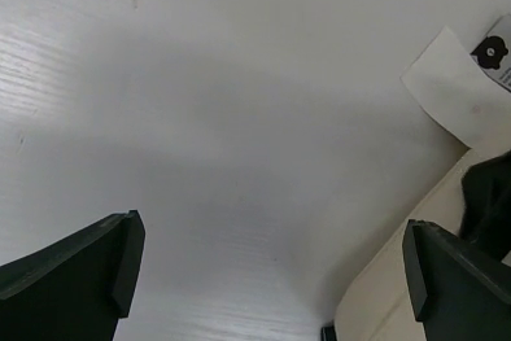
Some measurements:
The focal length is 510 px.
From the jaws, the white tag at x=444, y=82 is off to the right as seen in the photo.
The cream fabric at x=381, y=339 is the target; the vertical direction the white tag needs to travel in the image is down.
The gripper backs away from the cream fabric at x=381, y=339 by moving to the left.
